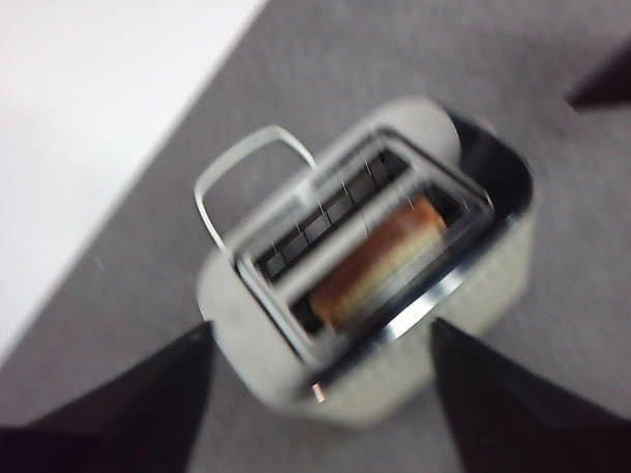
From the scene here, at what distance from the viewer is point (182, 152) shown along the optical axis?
2.303 feet

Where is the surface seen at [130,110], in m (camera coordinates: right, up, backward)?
(-0.261, 0.179, -0.673)

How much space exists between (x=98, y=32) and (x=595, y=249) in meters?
0.617

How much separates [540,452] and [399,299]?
22.8 cm

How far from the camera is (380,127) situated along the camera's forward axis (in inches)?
14.62

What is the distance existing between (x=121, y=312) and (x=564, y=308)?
51.6 cm

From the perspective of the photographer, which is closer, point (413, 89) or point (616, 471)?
point (616, 471)

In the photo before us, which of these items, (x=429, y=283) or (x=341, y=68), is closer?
(x=429, y=283)

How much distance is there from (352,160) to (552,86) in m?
0.313

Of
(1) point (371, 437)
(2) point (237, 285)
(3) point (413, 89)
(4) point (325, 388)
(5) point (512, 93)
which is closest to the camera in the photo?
(4) point (325, 388)

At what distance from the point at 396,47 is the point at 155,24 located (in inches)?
13.05

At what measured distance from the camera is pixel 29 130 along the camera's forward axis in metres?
0.575

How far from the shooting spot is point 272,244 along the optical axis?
365mm

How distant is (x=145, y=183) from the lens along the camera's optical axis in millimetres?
701

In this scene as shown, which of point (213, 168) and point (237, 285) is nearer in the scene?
point (237, 285)

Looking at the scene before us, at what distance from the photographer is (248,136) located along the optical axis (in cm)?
67.1

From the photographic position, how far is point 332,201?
0.377 m

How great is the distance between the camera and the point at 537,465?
7.9 centimetres

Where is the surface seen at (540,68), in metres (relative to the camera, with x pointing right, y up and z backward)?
(0.264, 0.197, -0.552)

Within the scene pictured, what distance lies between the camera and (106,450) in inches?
3.06

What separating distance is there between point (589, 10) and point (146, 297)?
651mm

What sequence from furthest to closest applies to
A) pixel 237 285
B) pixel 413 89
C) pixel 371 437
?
pixel 413 89 > pixel 371 437 > pixel 237 285

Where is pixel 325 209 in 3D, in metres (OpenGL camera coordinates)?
(0.008, 0.022, -0.376)
